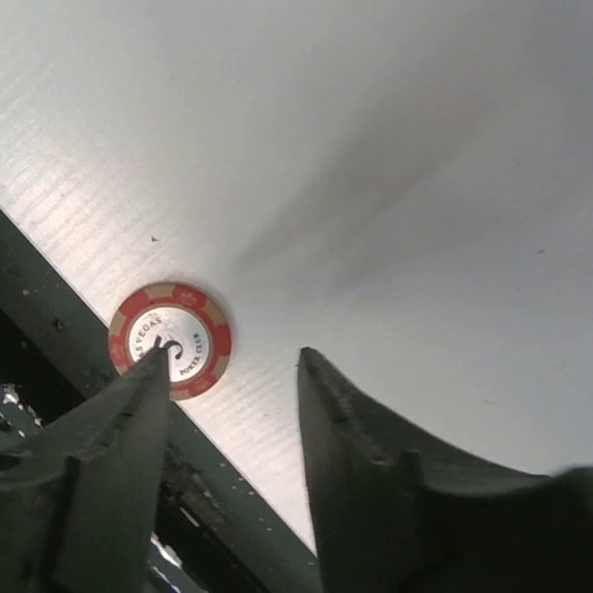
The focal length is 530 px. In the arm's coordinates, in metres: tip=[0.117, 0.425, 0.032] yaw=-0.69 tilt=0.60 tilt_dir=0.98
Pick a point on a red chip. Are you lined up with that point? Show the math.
Red chip: at (171, 315)
Going straight down, the gripper lands at: (238, 327)
Offset right in the image ~ -0.022 m
Offset up in the image ~ 0.004 m
Image right, in the arm's axes = (cos(yaw), sin(yaw)) = (cos(-0.69), sin(-0.69)) = (0.771, -0.637)
Image up, in the arm's axes = (-sin(yaw), cos(yaw)) = (0.637, 0.771)
Move = offset right * image right + offset up * image up = -0.022 * (0.771, -0.637) + 0.004 * (0.637, 0.771) = (-0.014, 0.017) m
Goal = tip + move = (0.117, 0.425) + (-0.014, 0.017) = (0.103, 0.442) m
Distance to move = sqrt((-0.014)**2 + 0.017**2) = 0.022 m
Lined up (within 0.02 m)? 0.022 >= 0.02, so no
